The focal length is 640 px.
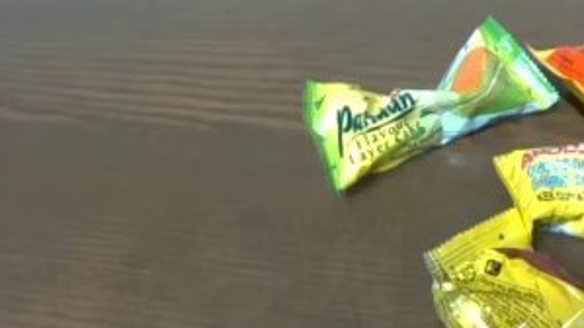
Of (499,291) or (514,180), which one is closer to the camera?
(499,291)

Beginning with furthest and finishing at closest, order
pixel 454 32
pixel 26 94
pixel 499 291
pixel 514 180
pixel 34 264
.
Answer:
1. pixel 26 94
2. pixel 454 32
3. pixel 34 264
4. pixel 514 180
5. pixel 499 291

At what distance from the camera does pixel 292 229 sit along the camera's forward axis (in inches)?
11.65

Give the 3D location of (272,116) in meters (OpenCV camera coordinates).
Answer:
(-0.009, -0.026, 0.355)

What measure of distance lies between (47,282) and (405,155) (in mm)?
170

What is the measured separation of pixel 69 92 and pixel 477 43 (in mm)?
242

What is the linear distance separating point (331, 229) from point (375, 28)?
0.523 ft

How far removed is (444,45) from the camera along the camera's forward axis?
1.214ft

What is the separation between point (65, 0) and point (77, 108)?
0.134 meters

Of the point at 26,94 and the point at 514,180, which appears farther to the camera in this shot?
the point at 26,94

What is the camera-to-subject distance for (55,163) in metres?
0.363

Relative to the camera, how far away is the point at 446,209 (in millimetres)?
284

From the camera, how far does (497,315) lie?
0.213 meters

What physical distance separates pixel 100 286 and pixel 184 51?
0.173 meters

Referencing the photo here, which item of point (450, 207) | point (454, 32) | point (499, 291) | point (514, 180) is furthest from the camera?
point (454, 32)

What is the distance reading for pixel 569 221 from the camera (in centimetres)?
25.2

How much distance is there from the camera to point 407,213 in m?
0.287

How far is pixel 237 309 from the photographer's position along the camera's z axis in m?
0.271

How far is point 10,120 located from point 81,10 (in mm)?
115

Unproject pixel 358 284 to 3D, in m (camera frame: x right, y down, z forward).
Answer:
(0.028, 0.051, 0.266)

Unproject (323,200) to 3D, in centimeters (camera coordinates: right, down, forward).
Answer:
(1.6, 1.7, 30.4)

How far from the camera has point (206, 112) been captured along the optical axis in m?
0.368

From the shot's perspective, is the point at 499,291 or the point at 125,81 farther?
the point at 125,81
